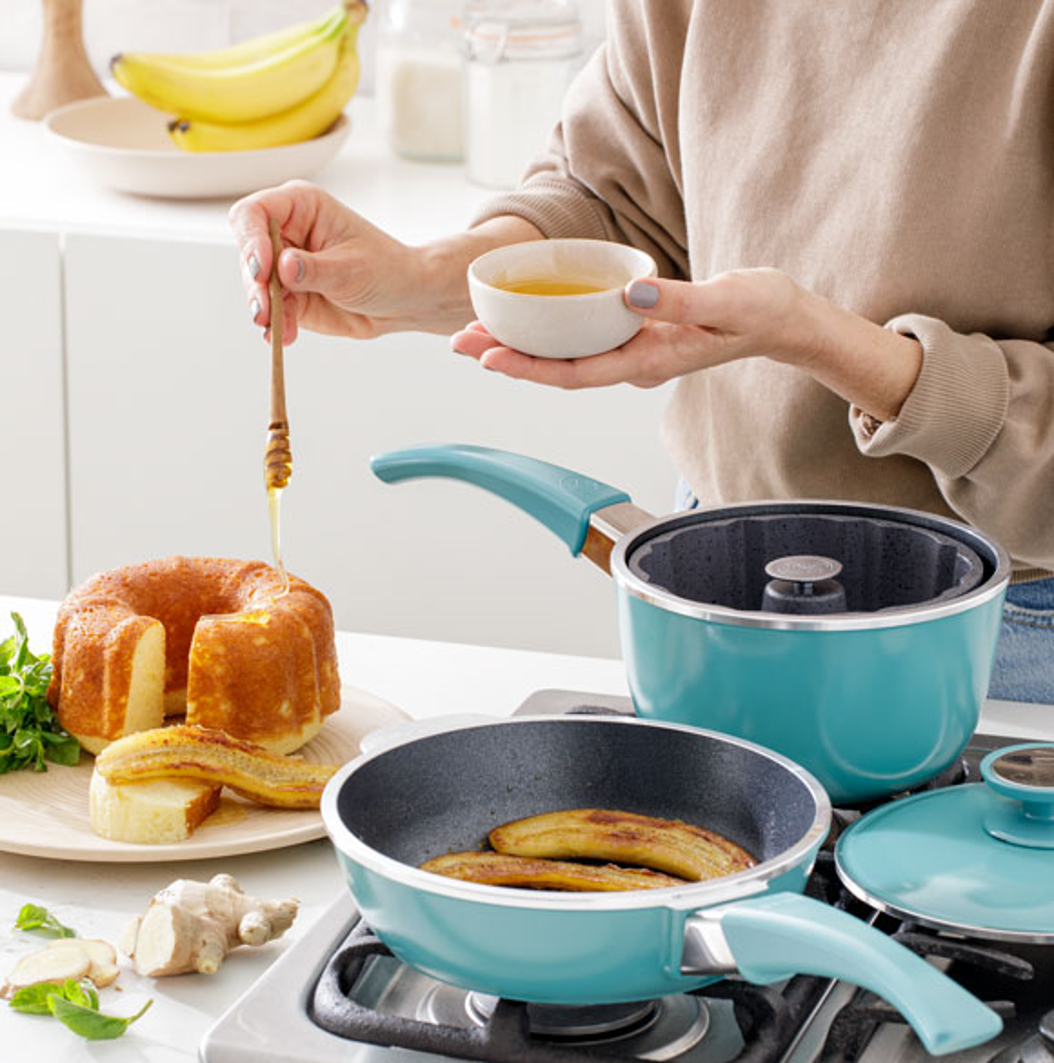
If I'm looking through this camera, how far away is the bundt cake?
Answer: Close to 162 centimetres.
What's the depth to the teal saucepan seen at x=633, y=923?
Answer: Maybe 114 centimetres.
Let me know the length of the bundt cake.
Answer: Around 17 centimetres long.
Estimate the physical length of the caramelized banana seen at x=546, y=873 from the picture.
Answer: close to 12 centimetres
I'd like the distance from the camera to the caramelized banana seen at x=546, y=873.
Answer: That's 126 centimetres.
